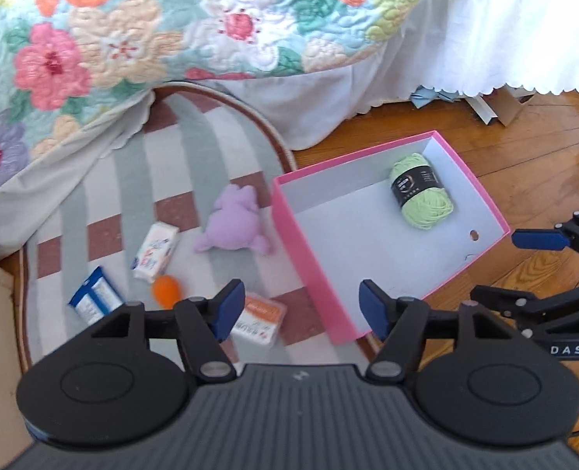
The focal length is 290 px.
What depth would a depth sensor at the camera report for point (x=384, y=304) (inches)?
4.3
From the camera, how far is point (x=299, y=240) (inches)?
12.9
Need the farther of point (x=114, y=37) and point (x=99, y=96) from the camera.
point (x=99, y=96)
